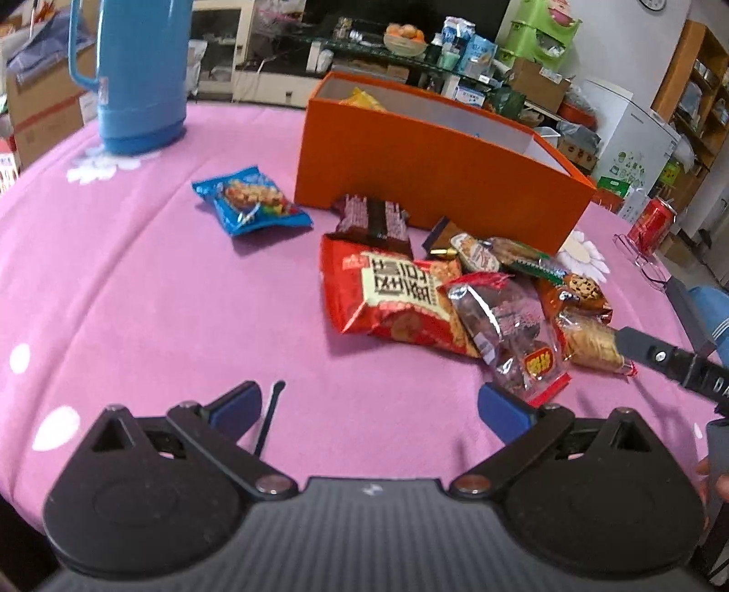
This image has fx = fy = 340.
(1) Depth estimate for point [454, 303], please.
Solution: 22.3cm
(2) How far away from the viewer does point [507, 286] sit?
Solution: 22.8cm
(3) Looking at this photo, is point [420, 442] farther from the camera than point [494, 467]? True or false?
Solution: true
(4) Pick the nearer of point [131, 196] and point [197, 381].
Solution: point [197, 381]
(5) Point [197, 381] and point [420, 442]: distance?
Solution: 13.0cm
(6) I want to know how far point [494, 467] is from point [454, 303].
Solution: 16.5cm
(7) Let me check the distance from point [124, 115] to point [507, 286].
Solution: 44.3cm
